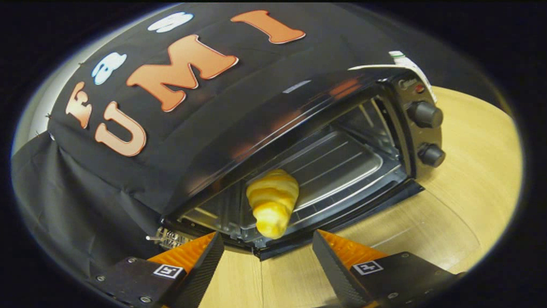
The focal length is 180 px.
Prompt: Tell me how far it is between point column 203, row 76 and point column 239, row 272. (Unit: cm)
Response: Roughly 67.9 cm.

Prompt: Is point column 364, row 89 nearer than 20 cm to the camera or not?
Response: yes

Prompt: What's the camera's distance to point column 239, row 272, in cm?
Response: The depth is 26.4 cm.

